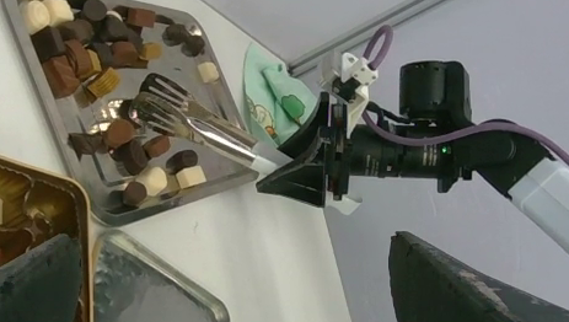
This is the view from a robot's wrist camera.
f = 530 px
**Estimate the distance from the camera to the surface at (x=295, y=36). Roughly is fine.**
103 cm

**I want to know how far the surface at (x=113, y=283) is from the camera. Roughly is fine.**
46 cm

**camera distance: the surface at (x=503, y=16) less than the surface at (x=317, y=180)?**
no

**How far away does the surface at (x=533, y=121) sit from the point where this was shot? Roughly is fine.**
89 cm

**Give me the depth of the surface at (x=79, y=69). Roughly is fine.**
50 cm

**what depth is the surface at (x=435, y=53) at
Roughly is fine.**
100 cm

**Any idea how far the surface at (x=295, y=36) is from the surface at (x=113, y=283)? Roughly is fine.**
69 cm

**Calculate the distance from the surface at (x=503, y=16) to the surface at (x=317, y=180). Roughly is fine.**
57 cm

